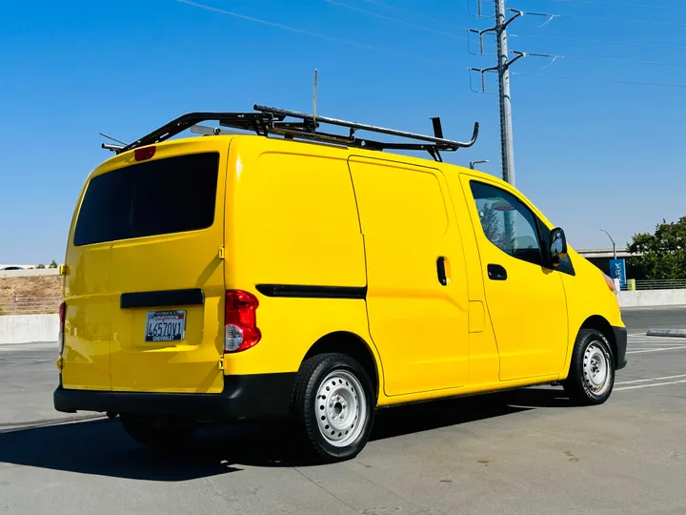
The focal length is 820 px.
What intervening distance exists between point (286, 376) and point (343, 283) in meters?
0.83

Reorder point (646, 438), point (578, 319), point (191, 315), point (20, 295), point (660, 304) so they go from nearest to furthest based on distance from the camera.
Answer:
1. point (191, 315)
2. point (646, 438)
3. point (578, 319)
4. point (660, 304)
5. point (20, 295)

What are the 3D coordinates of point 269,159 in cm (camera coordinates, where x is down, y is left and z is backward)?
(-68, 51, -567)

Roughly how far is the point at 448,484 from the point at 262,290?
1.69m

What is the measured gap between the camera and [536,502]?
458cm

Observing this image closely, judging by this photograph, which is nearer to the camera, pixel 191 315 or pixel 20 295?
pixel 191 315

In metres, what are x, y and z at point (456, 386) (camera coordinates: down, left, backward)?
(1.05, -0.93, -6.66)

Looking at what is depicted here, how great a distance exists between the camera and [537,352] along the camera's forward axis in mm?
7504

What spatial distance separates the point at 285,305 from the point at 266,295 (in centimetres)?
17

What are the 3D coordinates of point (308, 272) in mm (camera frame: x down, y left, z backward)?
(102, 239, -5629)

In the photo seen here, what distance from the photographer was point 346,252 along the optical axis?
592 cm

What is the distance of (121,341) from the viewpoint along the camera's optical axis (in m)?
5.77

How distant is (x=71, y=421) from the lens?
8602mm

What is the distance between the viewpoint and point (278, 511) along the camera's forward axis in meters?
4.51

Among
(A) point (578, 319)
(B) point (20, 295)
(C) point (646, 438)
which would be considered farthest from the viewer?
(B) point (20, 295)

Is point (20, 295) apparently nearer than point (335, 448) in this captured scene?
No

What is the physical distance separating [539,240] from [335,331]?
9.98 feet

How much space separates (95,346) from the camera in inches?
235

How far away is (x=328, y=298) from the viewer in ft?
18.7

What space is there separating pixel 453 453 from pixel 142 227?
280 centimetres

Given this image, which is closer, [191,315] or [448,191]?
[191,315]

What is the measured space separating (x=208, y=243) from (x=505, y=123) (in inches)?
884

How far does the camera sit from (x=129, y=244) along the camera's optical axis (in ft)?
19.3
